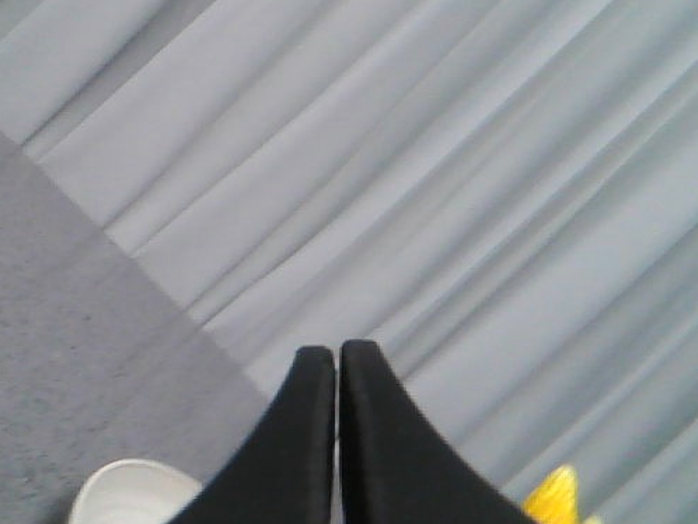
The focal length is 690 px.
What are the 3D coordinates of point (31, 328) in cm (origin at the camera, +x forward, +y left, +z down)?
(46.6, 21.1, 4.4)

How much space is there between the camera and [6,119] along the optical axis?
2.369 ft

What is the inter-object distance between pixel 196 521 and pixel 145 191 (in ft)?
2.425

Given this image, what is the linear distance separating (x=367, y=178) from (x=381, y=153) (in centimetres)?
3.4

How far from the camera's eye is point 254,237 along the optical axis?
0.794 meters

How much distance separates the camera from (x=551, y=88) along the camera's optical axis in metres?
0.806

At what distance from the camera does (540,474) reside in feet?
2.960

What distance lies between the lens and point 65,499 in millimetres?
365

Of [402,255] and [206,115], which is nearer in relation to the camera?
[206,115]

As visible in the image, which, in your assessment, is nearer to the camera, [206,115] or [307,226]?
[206,115]

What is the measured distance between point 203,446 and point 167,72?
15.61 inches

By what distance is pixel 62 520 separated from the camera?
13.83 inches

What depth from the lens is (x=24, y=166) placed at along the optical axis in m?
0.702

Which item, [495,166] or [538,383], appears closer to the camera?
[495,166]

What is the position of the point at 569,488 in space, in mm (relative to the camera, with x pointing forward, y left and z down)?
(529, -161, 165)

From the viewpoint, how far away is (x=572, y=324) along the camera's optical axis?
0.867m

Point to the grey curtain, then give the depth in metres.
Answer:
(491, 119), 0.795 metres

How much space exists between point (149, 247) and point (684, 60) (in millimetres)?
653
